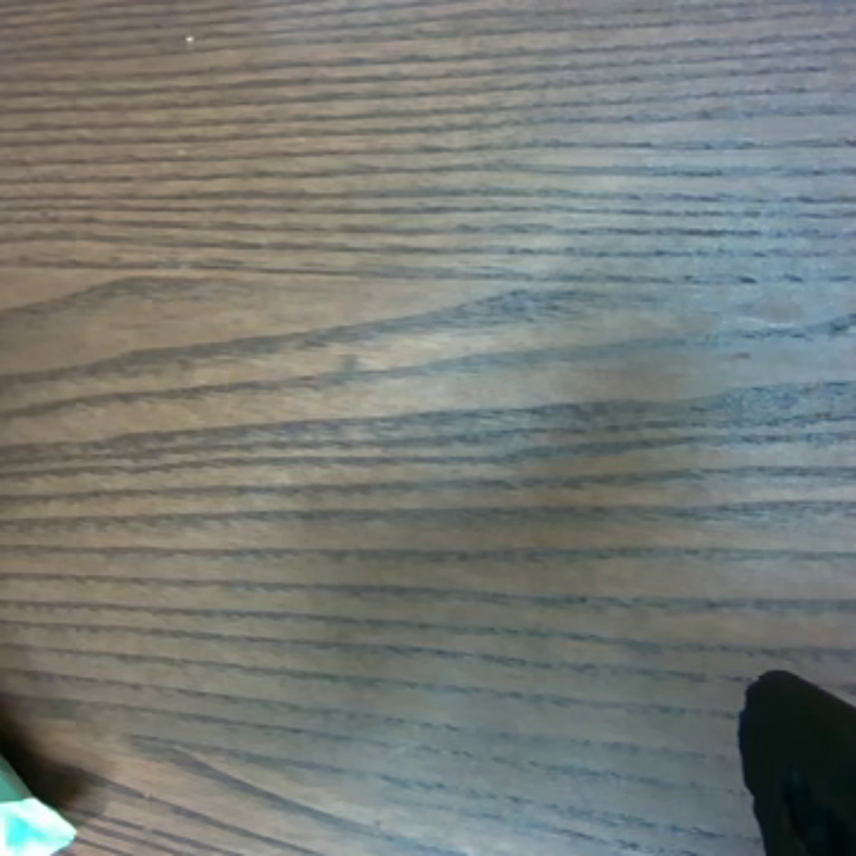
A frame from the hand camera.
Is the packet @ (8, 823) left or right of the gripper, and by how much?
95 millimetres to the left, approximately.
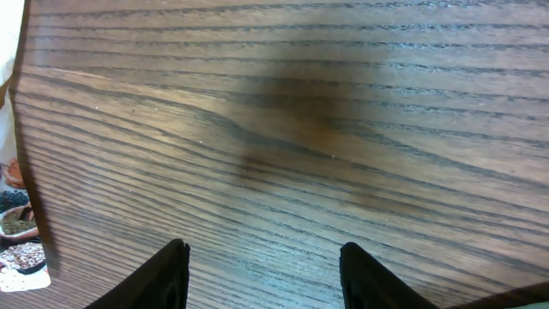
Is the packet @ (23, 269) left or right of the gripper, and by how much?
134 millimetres to the left, approximately.
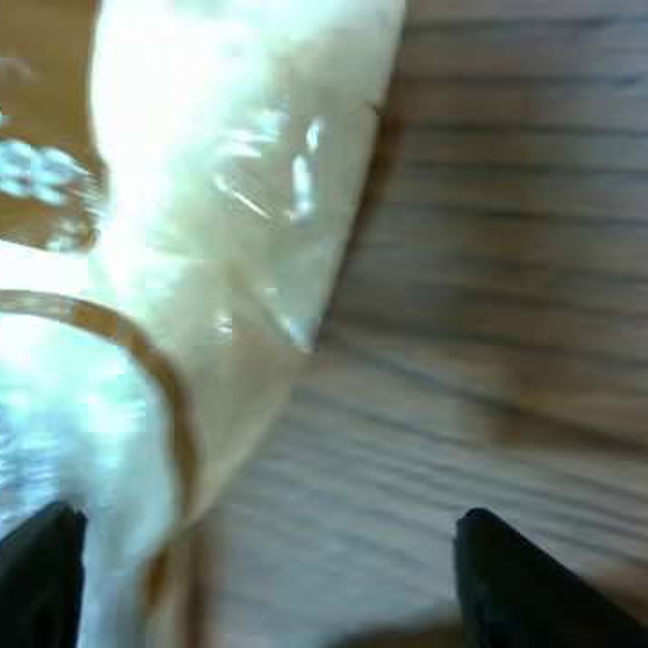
Is the packet @ (31, 260) left or right of the gripper, and by how much?
56 millimetres to the left, approximately.
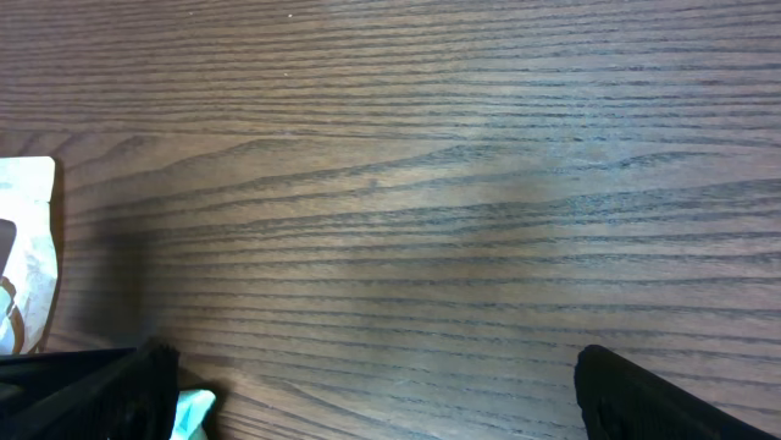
Is the packet @ (28, 257) left or right of the gripper, and by how much?
213 millimetres to the left, approximately.
